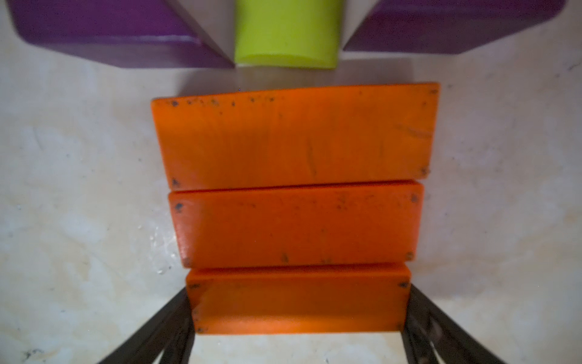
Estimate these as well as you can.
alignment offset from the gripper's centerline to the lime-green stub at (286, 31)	left: 2 millimeters, then up: 97 millimeters
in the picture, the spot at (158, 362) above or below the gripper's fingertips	below
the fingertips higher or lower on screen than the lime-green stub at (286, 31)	lower
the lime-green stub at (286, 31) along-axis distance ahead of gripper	6 millimeters
